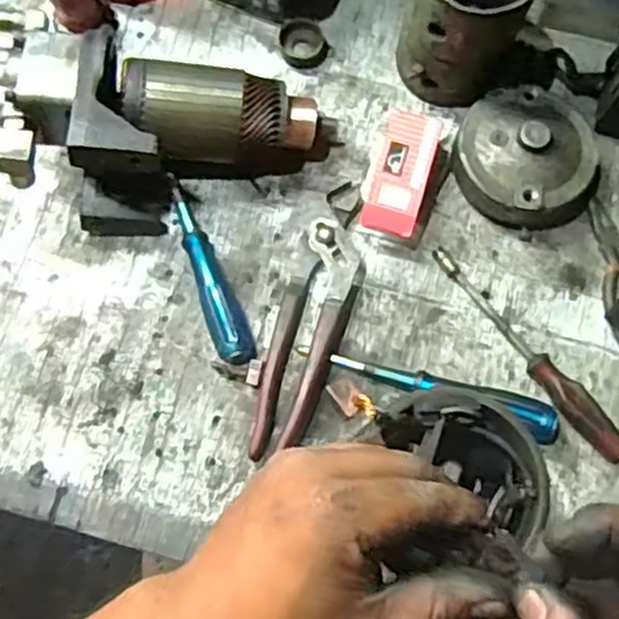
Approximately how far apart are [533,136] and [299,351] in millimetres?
245

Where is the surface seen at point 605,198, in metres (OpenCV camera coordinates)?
(0.248, -0.094, 0.621)

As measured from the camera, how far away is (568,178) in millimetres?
583

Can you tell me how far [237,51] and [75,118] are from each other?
0.210m

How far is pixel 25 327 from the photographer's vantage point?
0.594m

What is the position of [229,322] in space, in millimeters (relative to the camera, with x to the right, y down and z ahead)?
(-60, 9, 568)

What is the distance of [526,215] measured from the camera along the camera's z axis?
586 mm

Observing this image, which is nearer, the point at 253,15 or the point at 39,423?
the point at 39,423

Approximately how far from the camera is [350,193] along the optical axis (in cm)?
61.9

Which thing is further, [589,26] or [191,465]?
[589,26]

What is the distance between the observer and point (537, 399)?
1.882 ft

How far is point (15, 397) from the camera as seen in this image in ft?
1.906

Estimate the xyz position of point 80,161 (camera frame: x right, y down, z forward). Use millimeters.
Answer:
(-154, -100, 503)

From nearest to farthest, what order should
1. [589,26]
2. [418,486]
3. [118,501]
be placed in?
[418,486], [118,501], [589,26]

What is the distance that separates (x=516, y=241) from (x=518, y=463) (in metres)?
0.236

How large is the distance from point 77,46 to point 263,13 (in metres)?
0.191

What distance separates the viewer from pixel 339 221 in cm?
60.3

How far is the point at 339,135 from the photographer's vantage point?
2.080 ft

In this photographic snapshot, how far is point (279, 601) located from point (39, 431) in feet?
1.087

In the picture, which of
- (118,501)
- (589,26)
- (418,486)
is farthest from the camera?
(589,26)

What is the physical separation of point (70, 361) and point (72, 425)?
1.94 inches

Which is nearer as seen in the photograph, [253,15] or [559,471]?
[559,471]

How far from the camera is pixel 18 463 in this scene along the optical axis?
22.39 inches
